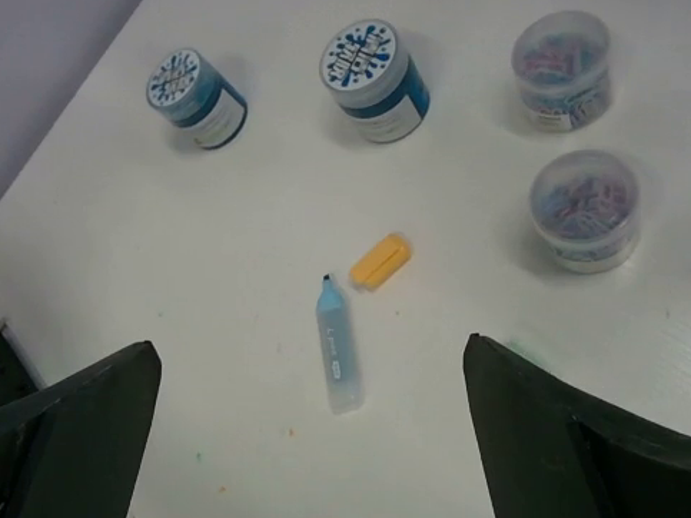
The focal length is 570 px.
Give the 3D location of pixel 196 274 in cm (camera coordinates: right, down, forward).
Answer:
(-13.2, 1.4, 49.9)

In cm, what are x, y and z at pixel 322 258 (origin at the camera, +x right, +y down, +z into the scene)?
(-1.8, 0.0, 44.5)

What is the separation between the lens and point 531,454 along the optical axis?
10.1 cm

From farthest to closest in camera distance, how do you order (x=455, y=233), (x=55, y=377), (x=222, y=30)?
(x=222, y=30) → (x=55, y=377) → (x=455, y=233)

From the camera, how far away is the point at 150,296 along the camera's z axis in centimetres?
51.4

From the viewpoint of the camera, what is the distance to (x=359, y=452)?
1.240 feet

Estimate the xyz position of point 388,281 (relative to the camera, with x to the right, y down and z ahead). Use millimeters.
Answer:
(31, 16, 413)

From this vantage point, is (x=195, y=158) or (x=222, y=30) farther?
(x=222, y=30)

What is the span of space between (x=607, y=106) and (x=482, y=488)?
0.856 ft

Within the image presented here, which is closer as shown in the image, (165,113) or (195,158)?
(165,113)

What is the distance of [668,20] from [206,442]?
449mm

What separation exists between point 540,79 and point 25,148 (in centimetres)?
63.4

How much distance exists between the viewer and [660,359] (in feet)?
1.053

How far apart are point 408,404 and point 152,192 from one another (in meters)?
0.343

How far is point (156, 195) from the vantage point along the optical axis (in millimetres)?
558

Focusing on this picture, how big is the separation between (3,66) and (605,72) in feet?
2.100

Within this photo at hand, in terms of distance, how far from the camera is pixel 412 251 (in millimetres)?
413

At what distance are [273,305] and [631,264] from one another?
255 millimetres

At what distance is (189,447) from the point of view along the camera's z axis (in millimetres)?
438

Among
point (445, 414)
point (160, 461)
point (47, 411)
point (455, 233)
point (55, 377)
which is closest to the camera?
point (47, 411)

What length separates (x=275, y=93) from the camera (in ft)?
1.749

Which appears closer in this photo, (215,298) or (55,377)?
(215,298)

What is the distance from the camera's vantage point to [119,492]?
118mm
